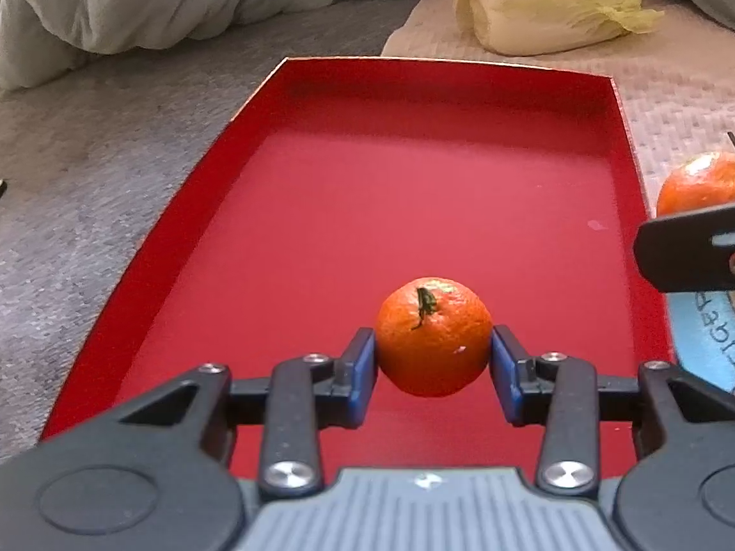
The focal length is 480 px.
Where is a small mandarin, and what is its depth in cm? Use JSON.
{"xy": [433, 338], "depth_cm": 13.6}
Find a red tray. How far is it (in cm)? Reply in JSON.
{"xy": [321, 85], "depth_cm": 33.8}
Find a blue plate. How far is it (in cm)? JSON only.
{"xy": [711, 328], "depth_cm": 19.9}
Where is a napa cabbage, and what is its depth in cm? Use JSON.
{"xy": [545, 8], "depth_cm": 36.0}
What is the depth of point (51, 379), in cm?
18.7
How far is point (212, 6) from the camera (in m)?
0.422
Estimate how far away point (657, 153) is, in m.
0.293
